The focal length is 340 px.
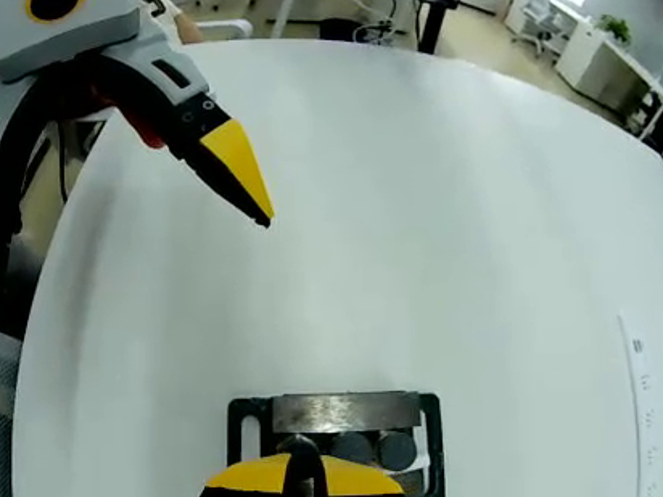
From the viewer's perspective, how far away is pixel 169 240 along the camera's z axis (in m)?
0.254

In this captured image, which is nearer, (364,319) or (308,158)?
(364,319)

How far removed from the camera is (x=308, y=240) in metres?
0.269

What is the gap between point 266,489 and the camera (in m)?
0.071

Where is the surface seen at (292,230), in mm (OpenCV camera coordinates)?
(-31, -14, 272)

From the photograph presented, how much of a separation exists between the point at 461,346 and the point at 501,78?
51.7 cm

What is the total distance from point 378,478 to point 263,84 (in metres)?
0.418

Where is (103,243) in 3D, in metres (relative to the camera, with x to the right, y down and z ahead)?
(-0.192, -0.010, 0.245)

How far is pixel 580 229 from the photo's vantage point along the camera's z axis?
334mm

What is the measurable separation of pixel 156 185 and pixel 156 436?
217 mm

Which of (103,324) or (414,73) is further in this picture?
(414,73)

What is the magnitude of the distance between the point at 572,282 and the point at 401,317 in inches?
8.03

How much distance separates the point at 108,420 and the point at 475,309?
287 mm

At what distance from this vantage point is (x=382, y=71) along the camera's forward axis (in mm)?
438

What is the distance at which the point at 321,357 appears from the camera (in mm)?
220

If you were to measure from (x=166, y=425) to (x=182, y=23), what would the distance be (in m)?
0.928

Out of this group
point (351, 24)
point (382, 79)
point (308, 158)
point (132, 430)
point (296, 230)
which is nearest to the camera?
point (132, 430)

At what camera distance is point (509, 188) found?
341 millimetres

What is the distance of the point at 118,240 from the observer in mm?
249

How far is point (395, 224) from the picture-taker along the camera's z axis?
0.289 metres

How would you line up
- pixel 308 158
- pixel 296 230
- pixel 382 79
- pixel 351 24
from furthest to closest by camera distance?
1. pixel 351 24
2. pixel 382 79
3. pixel 308 158
4. pixel 296 230

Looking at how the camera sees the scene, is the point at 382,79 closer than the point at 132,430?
No

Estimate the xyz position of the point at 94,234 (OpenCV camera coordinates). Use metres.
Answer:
(-0.206, -0.019, 0.249)
